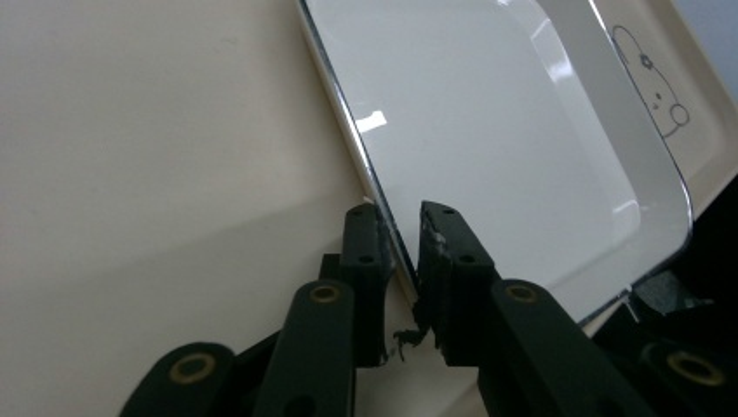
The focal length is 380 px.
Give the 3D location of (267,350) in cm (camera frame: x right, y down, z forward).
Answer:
(-1.8, 2.5, 6.6)

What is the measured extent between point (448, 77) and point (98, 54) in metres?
0.140

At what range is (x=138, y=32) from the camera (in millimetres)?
111

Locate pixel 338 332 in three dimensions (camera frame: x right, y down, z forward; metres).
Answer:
(-0.005, 0.020, 0.060)

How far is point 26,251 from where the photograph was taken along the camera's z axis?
0.086 meters

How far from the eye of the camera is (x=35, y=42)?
98 millimetres

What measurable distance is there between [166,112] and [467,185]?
124mm

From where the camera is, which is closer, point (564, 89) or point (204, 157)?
point (204, 157)

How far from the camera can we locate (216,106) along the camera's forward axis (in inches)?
4.58

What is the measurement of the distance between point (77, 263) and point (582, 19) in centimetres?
26.8

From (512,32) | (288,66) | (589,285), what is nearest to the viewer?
(288,66)

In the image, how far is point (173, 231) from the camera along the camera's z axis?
0.101 meters

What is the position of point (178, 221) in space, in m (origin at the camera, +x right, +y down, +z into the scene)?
(-0.052, 0.003, 0.102)

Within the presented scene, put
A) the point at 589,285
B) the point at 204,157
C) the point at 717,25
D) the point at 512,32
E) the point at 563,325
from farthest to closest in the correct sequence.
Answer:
1. the point at 717,25
2. the point at 512,32
3. the point at 589,285
4. the point at 204,157
5. the point at 563,325

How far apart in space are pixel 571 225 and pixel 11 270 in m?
0.215

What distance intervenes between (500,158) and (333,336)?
0.497ft

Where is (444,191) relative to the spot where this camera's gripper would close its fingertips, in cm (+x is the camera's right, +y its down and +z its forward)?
(2.4, -1.5, 5.5)

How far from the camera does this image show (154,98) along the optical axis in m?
0.108

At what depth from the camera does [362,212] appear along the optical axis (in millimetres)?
103

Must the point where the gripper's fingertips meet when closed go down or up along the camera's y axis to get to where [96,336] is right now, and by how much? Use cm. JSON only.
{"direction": "down", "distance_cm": 2.2}

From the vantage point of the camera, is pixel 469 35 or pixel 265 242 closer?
pixel 265 242

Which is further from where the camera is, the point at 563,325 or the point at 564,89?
the point at 564,89

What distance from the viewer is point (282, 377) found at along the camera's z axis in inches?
2.02

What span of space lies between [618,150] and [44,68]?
260 millimetres

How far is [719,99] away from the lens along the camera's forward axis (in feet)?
0.887

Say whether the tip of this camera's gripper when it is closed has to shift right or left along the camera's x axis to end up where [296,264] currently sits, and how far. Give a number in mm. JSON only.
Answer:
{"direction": "left", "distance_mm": 31}

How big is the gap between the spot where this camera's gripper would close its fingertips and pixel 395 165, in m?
0.054
